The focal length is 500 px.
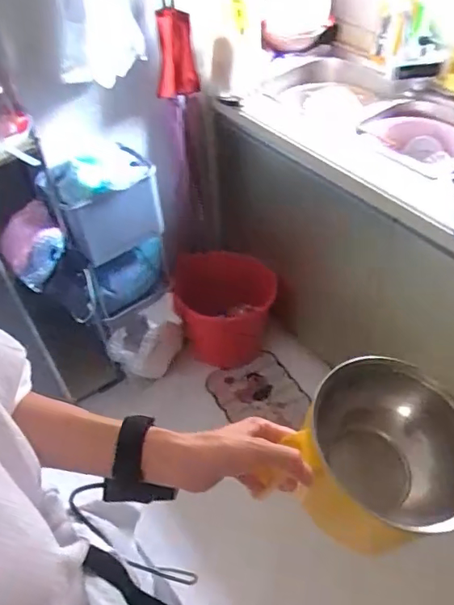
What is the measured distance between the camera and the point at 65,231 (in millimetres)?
1226

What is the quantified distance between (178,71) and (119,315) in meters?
0.685

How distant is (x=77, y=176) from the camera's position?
3.993 ft

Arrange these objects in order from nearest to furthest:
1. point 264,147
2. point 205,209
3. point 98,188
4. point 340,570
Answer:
point 340,570, point 98,188, point 264,147, point 205,209

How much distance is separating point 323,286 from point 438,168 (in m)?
0.475

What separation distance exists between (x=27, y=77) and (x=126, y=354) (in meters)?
0.801

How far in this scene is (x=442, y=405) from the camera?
1.598ft

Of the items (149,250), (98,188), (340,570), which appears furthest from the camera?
(149,250)

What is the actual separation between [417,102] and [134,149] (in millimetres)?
754

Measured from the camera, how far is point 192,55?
4.060 ft

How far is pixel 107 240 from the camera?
4.187ft

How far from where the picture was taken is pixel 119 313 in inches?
58.15

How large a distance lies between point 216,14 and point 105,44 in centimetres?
26.9

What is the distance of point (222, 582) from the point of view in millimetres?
1168

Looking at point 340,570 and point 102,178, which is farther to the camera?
point 102,178

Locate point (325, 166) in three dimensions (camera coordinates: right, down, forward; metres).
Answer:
(0.239, -0.328, 1.217)

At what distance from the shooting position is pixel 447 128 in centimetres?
128.7

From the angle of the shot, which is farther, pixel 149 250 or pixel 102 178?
pixel 149 250

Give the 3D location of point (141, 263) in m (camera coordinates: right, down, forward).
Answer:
(-0.250, -0.114, 1.474)

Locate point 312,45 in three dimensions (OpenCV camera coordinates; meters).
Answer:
(0.250, -0.753, 1.475)

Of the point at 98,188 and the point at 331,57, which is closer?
the point at 98,188

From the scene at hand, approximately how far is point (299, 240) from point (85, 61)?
73.7 centimetres

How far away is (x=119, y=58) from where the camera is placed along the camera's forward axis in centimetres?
118.4
